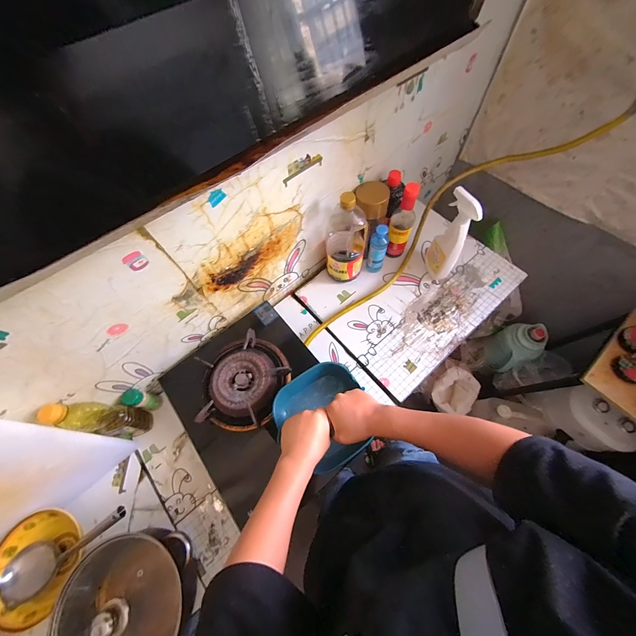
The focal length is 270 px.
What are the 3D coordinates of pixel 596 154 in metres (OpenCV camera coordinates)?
(0.713, -0.417, 0.690)

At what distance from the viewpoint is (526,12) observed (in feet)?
2.072

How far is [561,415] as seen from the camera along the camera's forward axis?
100.1 centimetres

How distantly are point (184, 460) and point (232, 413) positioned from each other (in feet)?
0.643

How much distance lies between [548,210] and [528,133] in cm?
24.0

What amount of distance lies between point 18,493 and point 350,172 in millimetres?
975

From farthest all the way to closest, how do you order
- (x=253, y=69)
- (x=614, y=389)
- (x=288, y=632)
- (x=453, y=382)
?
(x=453, y=382), (x=614, y=389), (x=253, y=69), (x=288, y=632)

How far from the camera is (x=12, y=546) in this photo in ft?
1.861

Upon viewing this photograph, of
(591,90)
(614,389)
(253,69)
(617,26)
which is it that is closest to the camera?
(253,69)

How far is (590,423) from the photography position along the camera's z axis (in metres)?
0.935

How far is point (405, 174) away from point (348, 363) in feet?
1.969

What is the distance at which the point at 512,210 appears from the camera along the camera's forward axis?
93.7cm

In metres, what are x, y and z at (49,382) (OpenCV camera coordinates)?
(-0.481, 0.116, 0.483)

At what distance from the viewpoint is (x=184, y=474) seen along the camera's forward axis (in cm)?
65.0

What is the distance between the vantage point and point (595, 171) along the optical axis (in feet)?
2.344

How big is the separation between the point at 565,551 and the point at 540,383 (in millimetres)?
1032

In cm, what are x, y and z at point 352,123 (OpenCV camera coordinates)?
(6.9, -38.4, 53.5)

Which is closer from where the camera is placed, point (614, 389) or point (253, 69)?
point (253, 69)

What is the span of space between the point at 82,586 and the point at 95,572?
25 mm

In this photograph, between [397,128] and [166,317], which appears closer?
[166,317]

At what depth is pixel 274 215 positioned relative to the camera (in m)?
0.572

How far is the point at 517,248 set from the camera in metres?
1.005
